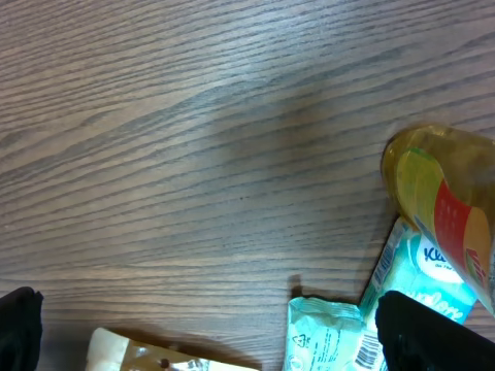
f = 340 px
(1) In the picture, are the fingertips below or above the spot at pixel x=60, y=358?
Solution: above
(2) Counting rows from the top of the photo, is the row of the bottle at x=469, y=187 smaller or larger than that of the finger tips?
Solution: smaller
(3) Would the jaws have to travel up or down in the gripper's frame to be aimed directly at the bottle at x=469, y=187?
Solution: up
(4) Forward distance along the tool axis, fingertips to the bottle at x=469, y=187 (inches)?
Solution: ~1.2 in
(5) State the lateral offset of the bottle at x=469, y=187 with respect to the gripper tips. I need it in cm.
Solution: right 8.6 cm
